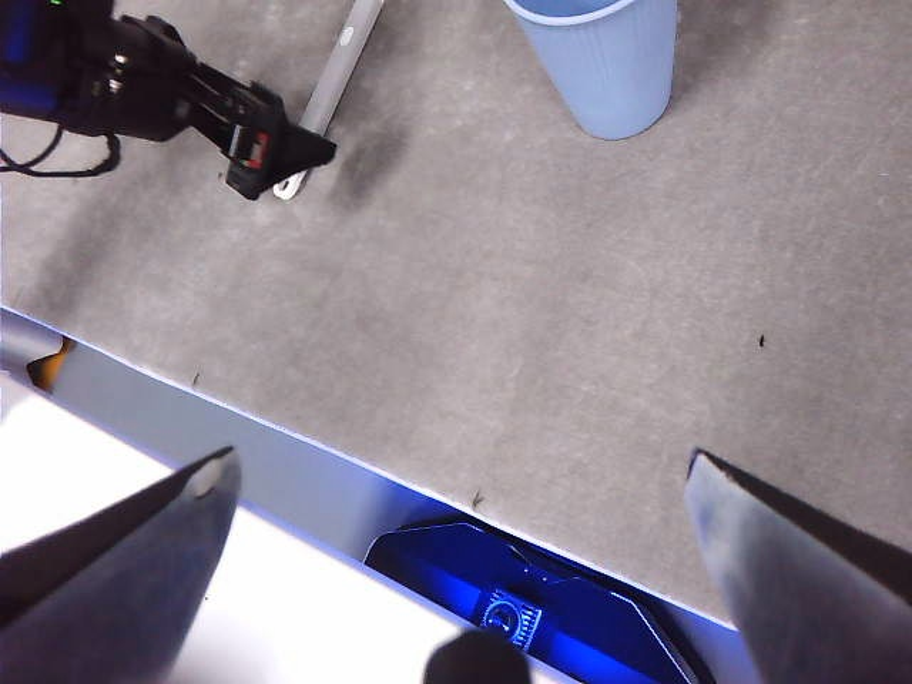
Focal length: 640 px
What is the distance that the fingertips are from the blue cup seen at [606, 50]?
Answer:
22.4 cm
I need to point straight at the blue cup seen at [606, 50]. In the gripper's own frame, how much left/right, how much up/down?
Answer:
right by 6.2 cm; up by 8.9 cm
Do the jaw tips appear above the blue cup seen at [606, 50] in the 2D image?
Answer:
no
